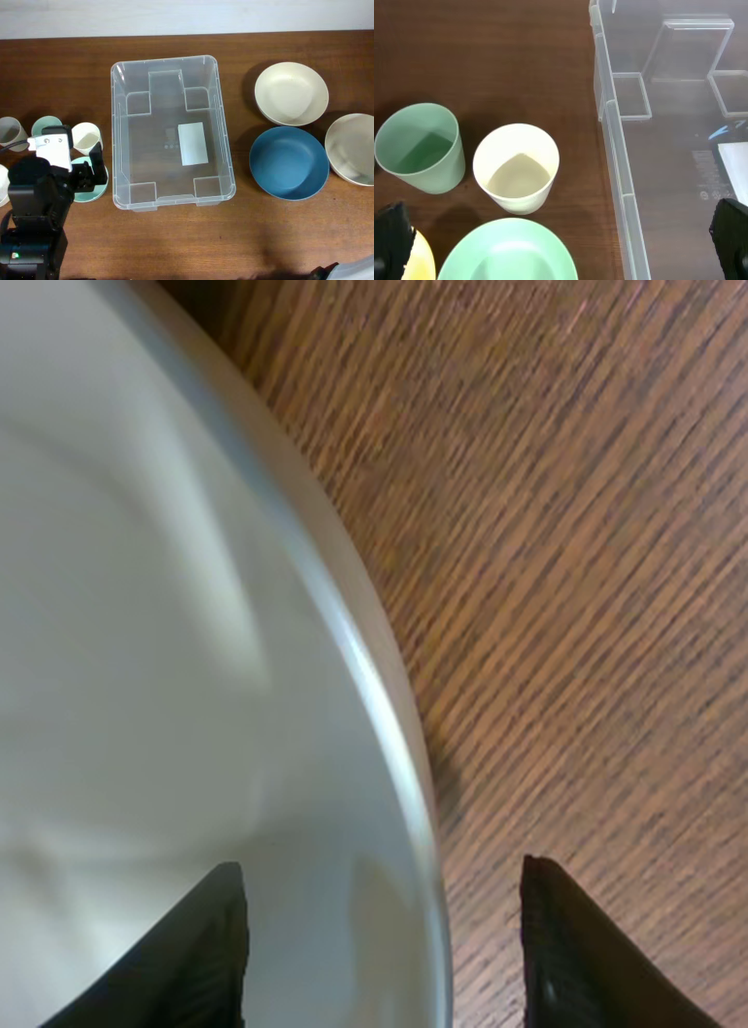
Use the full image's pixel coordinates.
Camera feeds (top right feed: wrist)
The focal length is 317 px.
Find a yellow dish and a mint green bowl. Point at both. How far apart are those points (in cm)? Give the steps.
Yellow dish: pixel (421, 259), depth ~ 29.3 cm
Mint green bowl: pixel (508, 252), depth ~ 31.6 cm
Difference in the image plane ~ 7.8 cm
Depth difference = 31.6 - 29.3 = 2.3 cm
Total distance = sqrt(difference in the image plane**2 + depth difference**2) = sqrt(7.8**2 + 2.3**2) = 8.1 cm
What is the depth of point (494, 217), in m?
0.341
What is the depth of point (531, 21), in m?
0.524
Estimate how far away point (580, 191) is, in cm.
36.2
